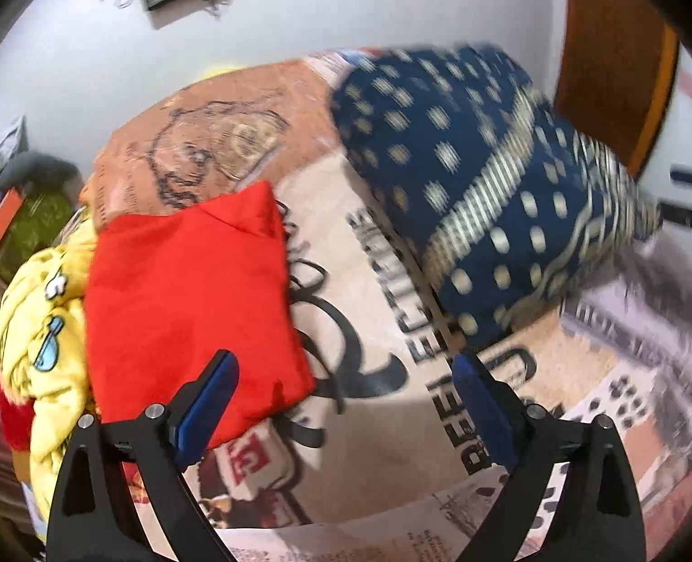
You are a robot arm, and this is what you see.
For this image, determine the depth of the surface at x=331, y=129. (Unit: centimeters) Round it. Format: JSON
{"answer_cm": 32}
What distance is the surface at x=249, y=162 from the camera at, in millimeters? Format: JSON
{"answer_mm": 325}
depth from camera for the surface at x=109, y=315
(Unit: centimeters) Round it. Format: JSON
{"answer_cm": 20}
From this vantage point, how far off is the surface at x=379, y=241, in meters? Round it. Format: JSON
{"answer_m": 0.22}
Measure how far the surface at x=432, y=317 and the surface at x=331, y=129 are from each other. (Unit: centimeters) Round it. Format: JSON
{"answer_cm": 27}
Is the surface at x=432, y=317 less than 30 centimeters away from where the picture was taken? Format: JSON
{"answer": true}
